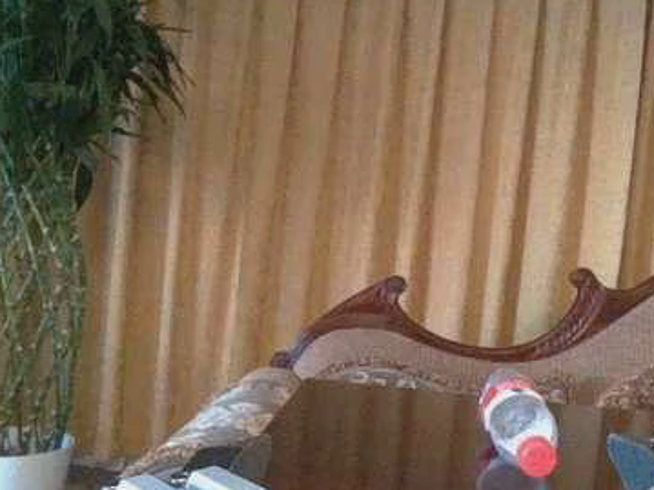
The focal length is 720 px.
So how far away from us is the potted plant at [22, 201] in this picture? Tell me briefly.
Roughly 2.05 m.

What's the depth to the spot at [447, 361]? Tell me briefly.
2.05 m from the camera.

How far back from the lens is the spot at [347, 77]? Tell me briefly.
It's roughly 2.68 m from the lens.

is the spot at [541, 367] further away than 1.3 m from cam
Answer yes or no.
Yes.

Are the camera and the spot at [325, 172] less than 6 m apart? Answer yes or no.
Yes.

